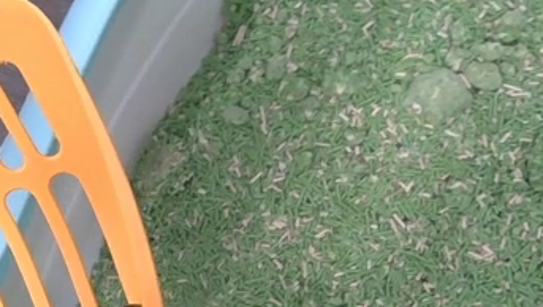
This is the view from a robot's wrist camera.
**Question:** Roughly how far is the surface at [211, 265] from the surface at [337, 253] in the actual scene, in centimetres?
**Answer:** My estimate is 6.3 centimetres.

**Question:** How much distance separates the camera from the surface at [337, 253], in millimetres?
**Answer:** 336 millimetres or so.

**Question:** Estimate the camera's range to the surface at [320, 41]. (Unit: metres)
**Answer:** The depth is 0.361 metres.

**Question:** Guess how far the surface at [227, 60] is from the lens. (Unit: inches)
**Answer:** 14.4 inches or so.

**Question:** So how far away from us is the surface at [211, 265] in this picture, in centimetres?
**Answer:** It's about 34.4 centimetres away.

